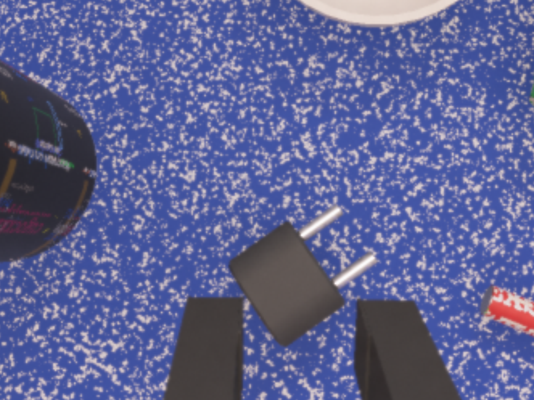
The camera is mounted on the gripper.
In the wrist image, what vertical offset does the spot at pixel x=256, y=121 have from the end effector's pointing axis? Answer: Up: 1.3 inches
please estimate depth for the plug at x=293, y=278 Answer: About 7.6 inches
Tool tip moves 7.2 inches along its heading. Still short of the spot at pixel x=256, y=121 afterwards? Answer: Nope
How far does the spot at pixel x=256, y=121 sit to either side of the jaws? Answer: Left: 0.5 inches
